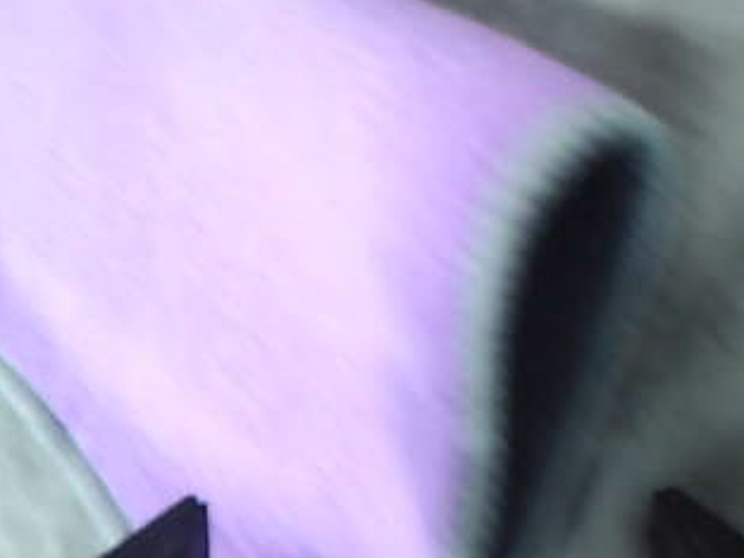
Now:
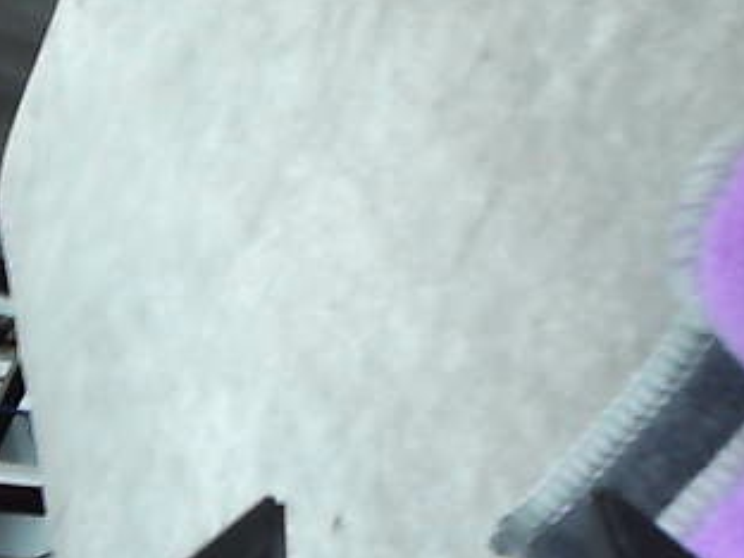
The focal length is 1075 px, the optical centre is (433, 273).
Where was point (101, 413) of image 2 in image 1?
out of view
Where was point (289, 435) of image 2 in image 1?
out of view
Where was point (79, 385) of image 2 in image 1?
out of view
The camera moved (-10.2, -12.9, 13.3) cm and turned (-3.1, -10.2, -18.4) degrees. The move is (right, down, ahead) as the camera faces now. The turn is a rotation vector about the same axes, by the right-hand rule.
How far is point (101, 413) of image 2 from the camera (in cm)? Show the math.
In image 1: out of view, so can't triangulate
Depth by eye: about 41.8 cm
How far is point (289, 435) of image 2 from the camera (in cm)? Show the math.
In image 1: out of view, so can't triangulate
Depth by eye: about 29.5 cm
